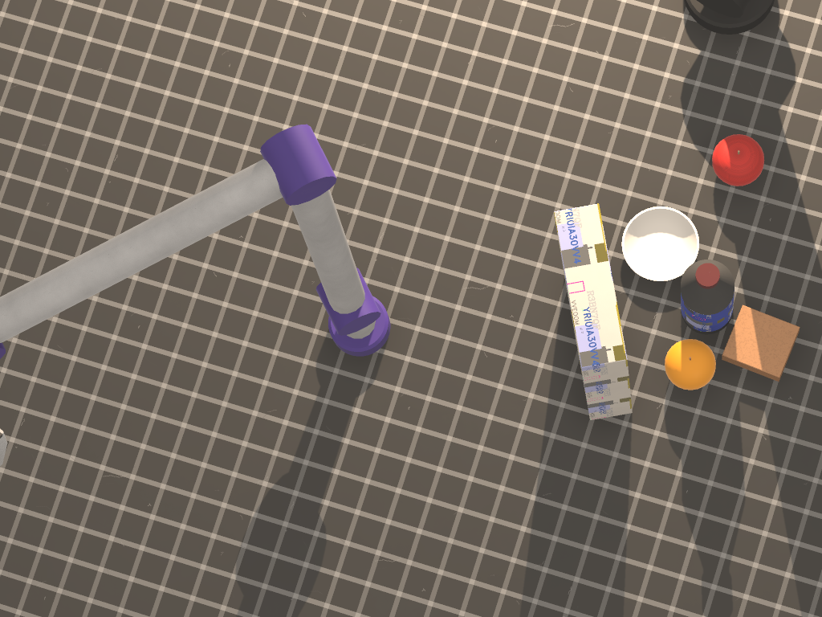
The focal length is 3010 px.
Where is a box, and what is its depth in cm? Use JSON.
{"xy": [760, 343], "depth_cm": 387.5}
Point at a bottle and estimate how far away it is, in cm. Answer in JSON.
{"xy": [707, 296], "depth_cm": 376.7}
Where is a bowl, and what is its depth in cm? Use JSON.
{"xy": [660, 243], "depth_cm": 394.1}
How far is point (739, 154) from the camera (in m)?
3.899
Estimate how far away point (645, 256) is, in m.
3.939
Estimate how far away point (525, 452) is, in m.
3.897
